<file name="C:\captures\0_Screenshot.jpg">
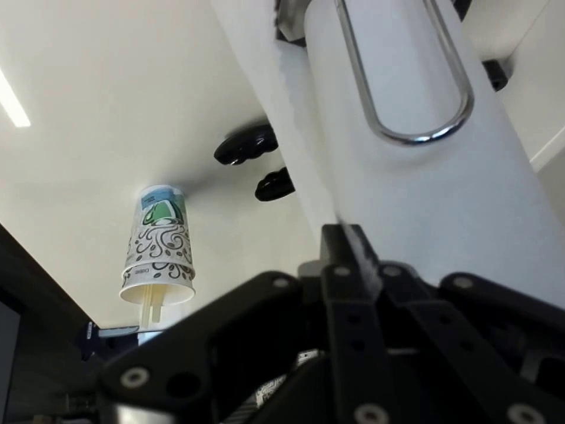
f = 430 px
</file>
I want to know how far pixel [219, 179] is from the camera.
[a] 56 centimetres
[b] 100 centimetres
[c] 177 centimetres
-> a
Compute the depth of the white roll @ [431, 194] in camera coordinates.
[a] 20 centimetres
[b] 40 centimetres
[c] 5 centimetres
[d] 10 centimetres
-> a
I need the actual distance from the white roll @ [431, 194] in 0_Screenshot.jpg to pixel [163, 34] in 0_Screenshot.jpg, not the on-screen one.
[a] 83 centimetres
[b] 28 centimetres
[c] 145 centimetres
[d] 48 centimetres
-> b
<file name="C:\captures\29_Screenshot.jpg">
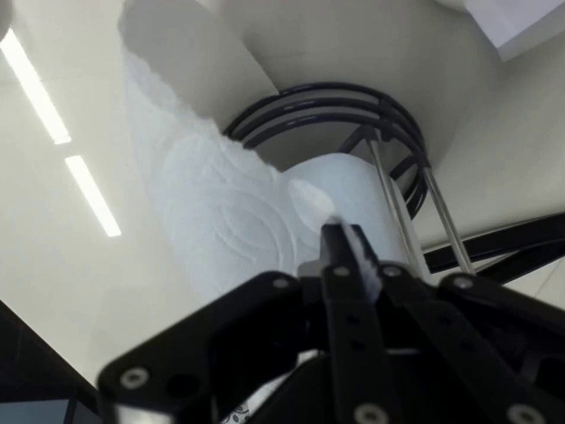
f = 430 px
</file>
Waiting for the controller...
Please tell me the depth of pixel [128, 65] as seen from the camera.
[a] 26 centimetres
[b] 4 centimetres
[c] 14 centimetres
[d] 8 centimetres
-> a
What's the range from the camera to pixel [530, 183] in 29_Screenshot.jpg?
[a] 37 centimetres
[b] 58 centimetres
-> a
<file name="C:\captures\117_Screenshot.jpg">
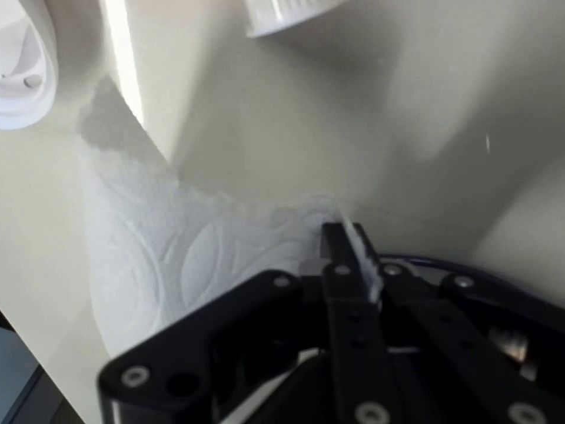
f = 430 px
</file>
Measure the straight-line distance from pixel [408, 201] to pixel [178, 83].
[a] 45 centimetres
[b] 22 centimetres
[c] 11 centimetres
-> c
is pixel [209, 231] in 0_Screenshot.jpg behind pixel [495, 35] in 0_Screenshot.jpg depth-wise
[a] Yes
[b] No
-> a
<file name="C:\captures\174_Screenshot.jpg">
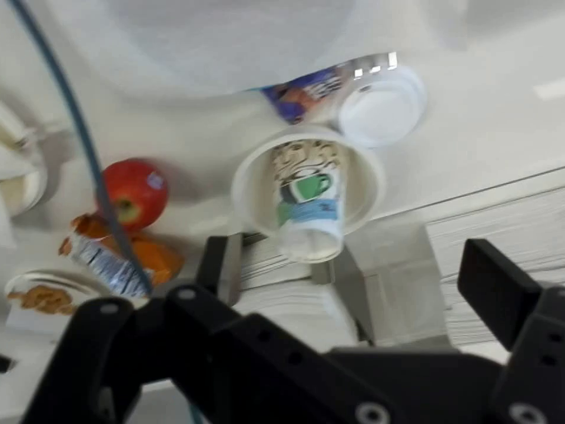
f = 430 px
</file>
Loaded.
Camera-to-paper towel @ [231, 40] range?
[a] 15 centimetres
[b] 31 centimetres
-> b
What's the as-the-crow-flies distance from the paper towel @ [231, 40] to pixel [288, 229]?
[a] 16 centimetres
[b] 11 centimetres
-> a
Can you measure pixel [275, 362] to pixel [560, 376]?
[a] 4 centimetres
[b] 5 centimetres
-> b
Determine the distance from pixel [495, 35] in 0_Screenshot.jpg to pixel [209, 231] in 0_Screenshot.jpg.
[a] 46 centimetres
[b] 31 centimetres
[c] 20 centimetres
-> a
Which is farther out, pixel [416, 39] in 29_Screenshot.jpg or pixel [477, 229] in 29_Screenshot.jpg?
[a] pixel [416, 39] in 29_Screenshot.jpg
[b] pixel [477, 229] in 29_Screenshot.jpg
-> b
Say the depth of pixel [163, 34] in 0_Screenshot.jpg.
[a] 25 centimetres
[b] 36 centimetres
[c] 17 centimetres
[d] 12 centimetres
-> b
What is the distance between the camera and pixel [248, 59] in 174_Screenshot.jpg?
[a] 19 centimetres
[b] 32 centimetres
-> b
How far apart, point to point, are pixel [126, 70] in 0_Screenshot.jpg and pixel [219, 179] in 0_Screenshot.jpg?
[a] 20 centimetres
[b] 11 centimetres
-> a
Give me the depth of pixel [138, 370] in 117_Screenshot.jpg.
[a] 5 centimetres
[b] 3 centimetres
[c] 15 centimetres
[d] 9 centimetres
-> d
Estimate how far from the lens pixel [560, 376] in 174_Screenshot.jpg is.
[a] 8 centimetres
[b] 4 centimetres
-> a
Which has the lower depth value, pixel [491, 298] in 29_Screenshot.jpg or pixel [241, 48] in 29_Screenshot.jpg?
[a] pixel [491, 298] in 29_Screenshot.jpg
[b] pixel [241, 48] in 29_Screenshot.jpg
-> a
